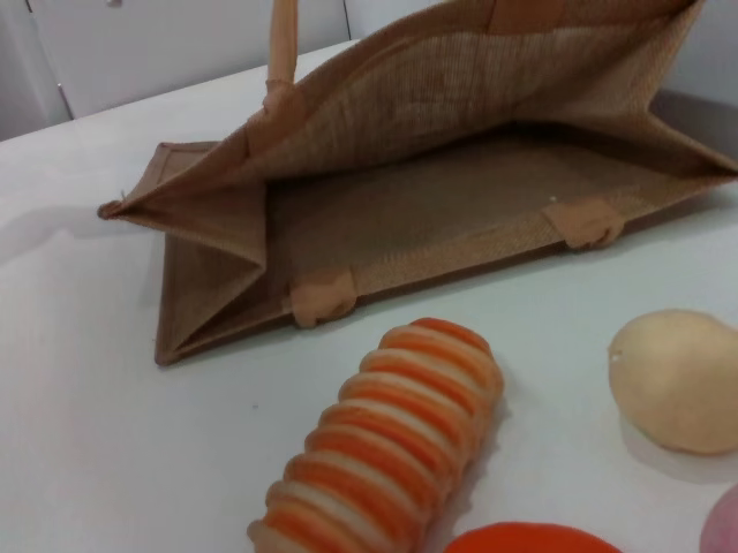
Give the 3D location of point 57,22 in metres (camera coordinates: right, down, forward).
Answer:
(-0.361, -0.290, 0.797)

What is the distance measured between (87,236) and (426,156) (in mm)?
291

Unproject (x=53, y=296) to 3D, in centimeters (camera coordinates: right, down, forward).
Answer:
(-23.4, 1.3, 51.1)

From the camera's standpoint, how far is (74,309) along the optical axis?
0.491 metres

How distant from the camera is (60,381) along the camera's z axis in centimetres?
42.4

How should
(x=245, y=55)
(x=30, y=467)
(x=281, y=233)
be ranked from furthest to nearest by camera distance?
(x=245, y=55)
(x=281, y=233)
(x=30, y=467)

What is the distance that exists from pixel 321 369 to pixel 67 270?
258mm

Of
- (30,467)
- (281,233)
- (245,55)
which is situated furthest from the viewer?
(245,55)

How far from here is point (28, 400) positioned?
1.354 feet

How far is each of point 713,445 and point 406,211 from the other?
0.264 meters

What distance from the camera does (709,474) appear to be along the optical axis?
0.308 m

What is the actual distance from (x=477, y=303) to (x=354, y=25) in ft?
2.229

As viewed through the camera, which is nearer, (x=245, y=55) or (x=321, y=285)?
(x=321, y=285)

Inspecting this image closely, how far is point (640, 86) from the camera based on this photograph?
0.460m

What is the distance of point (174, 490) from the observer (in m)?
0.344

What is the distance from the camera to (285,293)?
451 mm

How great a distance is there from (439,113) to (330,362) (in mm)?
210

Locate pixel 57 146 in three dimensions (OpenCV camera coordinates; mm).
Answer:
(-365, -150, 805)

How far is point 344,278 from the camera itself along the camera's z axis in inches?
17.71

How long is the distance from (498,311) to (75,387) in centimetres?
25.5

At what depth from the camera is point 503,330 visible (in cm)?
40.2

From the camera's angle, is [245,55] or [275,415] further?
[245,55]
